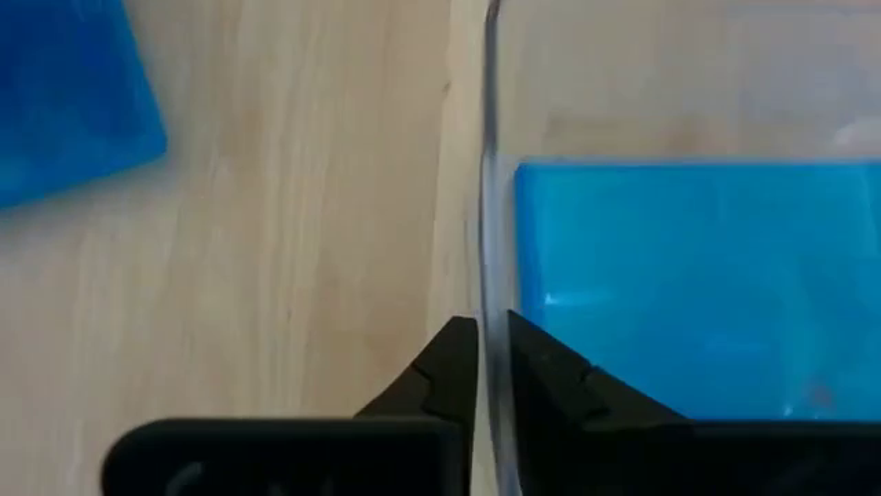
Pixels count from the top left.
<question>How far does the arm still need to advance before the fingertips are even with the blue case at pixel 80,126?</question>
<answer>Along where the gripper points, the separation between its tips and the blue case at pixel 80,126 is 3.6 in.</answer>
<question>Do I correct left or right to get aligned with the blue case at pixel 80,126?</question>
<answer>The lateral correction needed for the blue case at pixel 80,126 is to the left.</answer>
